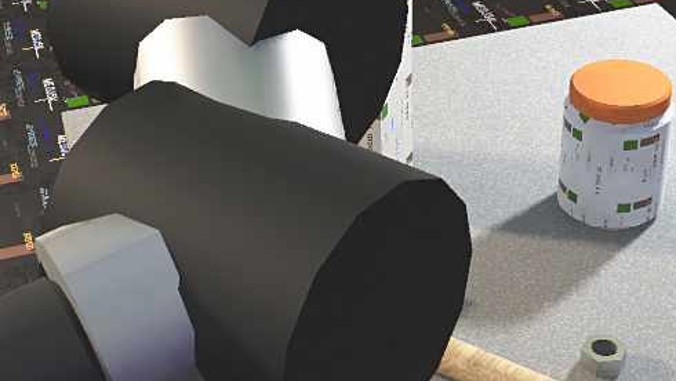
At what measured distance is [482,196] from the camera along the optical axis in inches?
41.61

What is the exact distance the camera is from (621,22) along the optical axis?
4.214 ft

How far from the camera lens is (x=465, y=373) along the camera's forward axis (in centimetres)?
86.4

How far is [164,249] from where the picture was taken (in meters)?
0.460

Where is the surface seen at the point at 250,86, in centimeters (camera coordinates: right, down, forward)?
(-3.3, -3.9, 51.3)

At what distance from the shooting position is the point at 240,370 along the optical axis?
1.462 feet

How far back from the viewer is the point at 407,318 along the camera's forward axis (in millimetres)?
487

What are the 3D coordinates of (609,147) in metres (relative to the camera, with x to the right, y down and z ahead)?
(0.189, -0.030, 0.971)

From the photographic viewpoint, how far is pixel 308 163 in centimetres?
46.3

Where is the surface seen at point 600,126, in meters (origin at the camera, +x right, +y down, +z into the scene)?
(0.183, -0.045, 0.968)

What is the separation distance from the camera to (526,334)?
920mm

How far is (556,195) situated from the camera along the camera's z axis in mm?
1055
